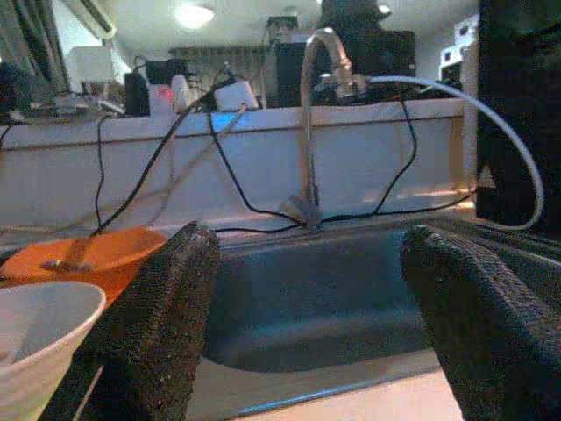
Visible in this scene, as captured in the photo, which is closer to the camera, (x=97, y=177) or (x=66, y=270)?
(x=66, y=270)

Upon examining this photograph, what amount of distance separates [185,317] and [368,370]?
0.231 m

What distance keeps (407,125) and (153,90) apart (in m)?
0.499

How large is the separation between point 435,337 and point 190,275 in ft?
0.200

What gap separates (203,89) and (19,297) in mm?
465

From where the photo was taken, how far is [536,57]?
1.660ft

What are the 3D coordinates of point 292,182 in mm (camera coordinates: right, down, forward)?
(18, -54, 684)

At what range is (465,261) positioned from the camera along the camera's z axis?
7.6cm

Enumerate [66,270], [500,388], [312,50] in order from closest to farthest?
[500,388]
[66,270]
[312,50]

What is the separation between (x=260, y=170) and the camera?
2.184 ft

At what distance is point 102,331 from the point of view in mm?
62

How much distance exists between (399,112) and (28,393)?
688 mm

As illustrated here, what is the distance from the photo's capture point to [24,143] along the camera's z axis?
56.8 cm

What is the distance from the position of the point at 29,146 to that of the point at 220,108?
0.316m

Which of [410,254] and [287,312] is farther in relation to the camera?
[287,312]

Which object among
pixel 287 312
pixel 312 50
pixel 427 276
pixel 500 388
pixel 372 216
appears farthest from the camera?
pixel 372 216

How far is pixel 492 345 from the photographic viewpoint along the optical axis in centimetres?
6.5

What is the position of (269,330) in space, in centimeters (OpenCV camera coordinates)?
(-2.4, 20.7, 61.4)

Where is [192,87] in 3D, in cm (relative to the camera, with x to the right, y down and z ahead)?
(-16.6, -22.5, 64.2)

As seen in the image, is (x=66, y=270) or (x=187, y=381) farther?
(x=66, y=270)

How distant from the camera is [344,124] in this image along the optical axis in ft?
2.238

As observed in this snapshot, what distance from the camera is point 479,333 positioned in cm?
6.9

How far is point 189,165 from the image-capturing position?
0.637 meters
